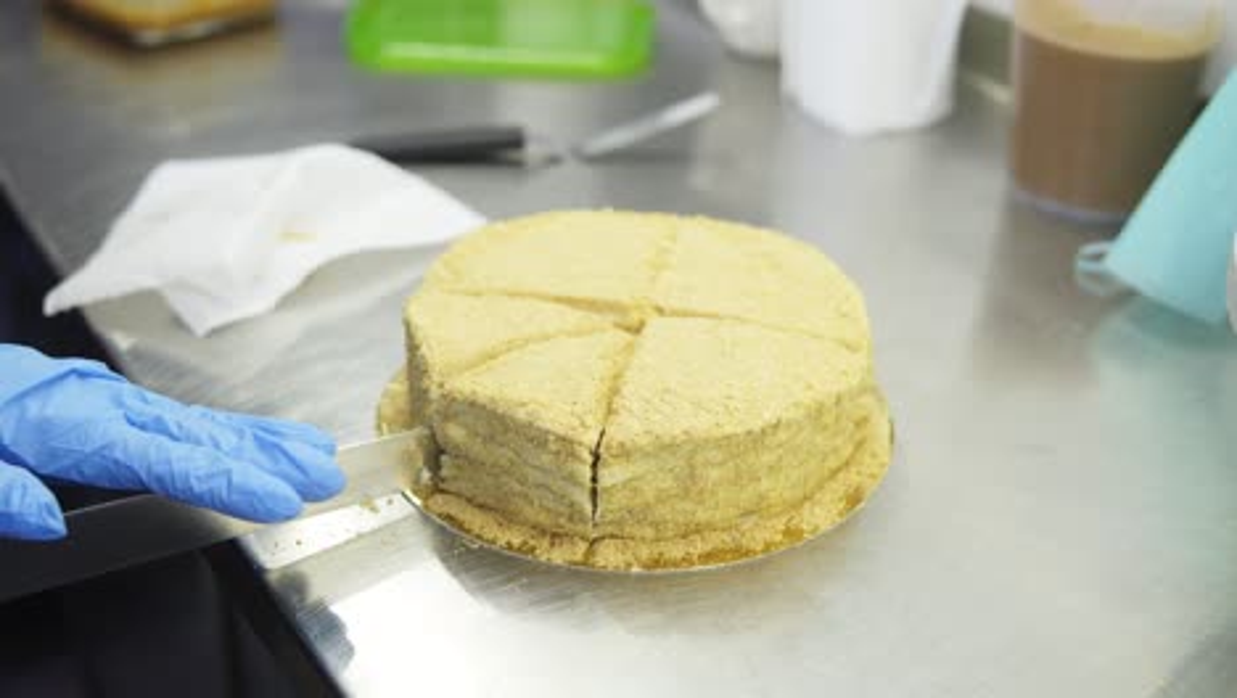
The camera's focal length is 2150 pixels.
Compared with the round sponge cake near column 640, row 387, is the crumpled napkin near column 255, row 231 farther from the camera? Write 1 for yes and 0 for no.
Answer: 1
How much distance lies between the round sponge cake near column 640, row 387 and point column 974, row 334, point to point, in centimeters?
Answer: 23.9
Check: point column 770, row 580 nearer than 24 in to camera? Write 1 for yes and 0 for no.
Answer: 0
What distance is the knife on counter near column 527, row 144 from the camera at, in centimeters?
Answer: 130.7
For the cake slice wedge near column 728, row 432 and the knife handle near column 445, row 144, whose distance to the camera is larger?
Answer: knife handle
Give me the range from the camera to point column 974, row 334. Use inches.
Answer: 44.1
